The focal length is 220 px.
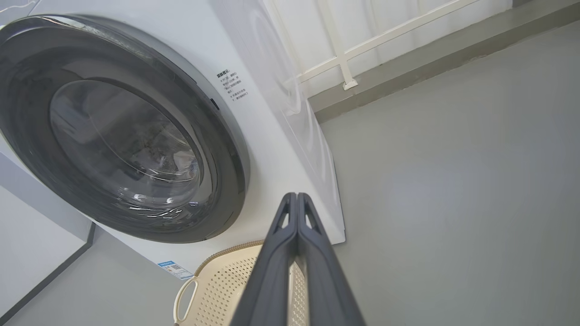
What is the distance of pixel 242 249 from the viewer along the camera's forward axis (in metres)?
0.541

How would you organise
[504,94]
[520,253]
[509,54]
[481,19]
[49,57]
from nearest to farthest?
[49,57]
[520,253]
[504,94]
[509,54]
[481,19]

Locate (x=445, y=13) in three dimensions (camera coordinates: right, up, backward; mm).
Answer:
(665, 650, -925)

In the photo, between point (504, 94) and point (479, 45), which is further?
point (479, 45)

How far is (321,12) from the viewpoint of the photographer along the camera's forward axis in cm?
96.5

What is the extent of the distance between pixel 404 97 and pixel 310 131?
64.3 cm

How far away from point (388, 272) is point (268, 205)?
293mm

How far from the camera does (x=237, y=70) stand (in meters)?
0.329

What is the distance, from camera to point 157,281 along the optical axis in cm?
81.7

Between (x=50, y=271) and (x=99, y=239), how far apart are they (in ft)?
1.139

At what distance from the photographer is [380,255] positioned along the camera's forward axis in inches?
20.05

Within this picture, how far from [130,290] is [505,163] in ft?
4.325

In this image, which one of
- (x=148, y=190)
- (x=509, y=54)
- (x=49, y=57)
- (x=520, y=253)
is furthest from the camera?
(x=509, y=54)

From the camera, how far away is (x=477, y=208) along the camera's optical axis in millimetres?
485

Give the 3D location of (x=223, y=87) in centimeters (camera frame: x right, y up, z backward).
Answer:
(-10.6, 11.8, -34.2)

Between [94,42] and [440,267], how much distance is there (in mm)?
679

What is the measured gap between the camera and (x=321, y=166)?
575 millimetres

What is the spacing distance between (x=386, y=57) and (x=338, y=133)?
50.9 cm

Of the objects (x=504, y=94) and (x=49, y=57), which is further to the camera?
(x=504, y=94)

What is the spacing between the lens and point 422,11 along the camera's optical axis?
95.7cm

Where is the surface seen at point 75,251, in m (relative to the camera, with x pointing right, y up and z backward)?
(-1.423, -0.583, -1.380)

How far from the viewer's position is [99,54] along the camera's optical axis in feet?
0.935

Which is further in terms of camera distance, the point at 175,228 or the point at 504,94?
the point at 504,94
